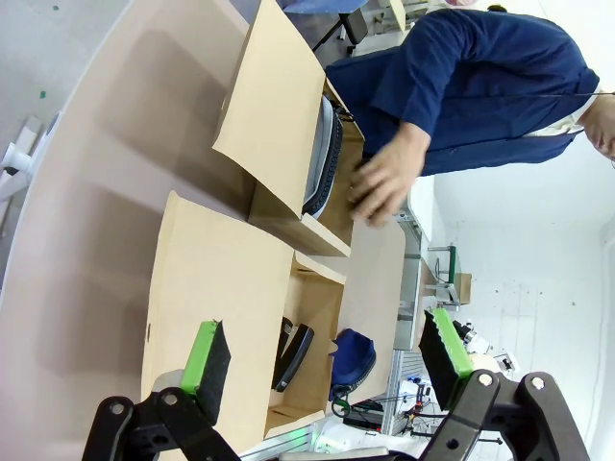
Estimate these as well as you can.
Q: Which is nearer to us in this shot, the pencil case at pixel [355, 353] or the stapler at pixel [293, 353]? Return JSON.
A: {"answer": "stapler"}
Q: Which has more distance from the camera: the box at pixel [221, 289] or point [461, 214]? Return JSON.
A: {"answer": "point [461, 214]"}
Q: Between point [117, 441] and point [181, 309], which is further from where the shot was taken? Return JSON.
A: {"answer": "point [181, 309]"}
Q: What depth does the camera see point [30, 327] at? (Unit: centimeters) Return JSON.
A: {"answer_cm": 22.0}
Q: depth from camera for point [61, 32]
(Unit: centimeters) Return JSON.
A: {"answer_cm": 87.2}
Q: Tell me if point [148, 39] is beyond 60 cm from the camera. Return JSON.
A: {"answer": false}
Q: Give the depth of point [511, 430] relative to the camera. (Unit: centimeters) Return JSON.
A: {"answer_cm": 8.7}
